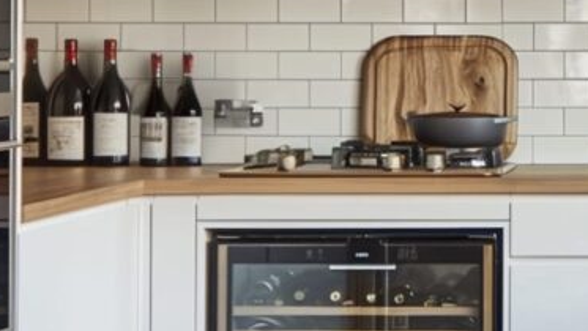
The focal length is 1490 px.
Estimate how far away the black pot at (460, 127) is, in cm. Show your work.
Endpoints: (408, 126), (511, 126)
Physical span ≈ 28.8 cm
Span in the image = 511 - 408 = 103 px
Distance from the camera = focal length * physical span / span in the image = 1490 * 28.8 / 103 = 416.6 cm
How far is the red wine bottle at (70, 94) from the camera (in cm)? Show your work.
Endpoints: (69, 38), (66, 164)
Physical span ≈ 37.2 cm
Span in the image = sqrt((69 - 66)^2 + (164 - 38)^2) = 126 px
Distance from the camera = focal length * physical span / span in the image = 1490 * 37.2 / 126 = 439.9 cm
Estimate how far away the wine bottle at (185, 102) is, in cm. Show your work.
Endpoints: (186, 52), (186, 166)
Physical span ≈ 33.8 cm
Span in the image = 166 - 52 = 114 px
Distance from the camera = focal length * physical span / span in the image = 1490 * 33.8 / 114 = 441.8 cm
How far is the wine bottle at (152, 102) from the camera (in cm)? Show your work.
Endpoints: (156, 52), (153, 166)
Physical span ≈ 33.7 cm
Span in the image = sqrt((156 - 153)^2 + (166 - 52)^2) = 114 px
Distance from the camera = focal length * physical span / span in the image = 1490 * 33.7 / 114 = 440.5 cm
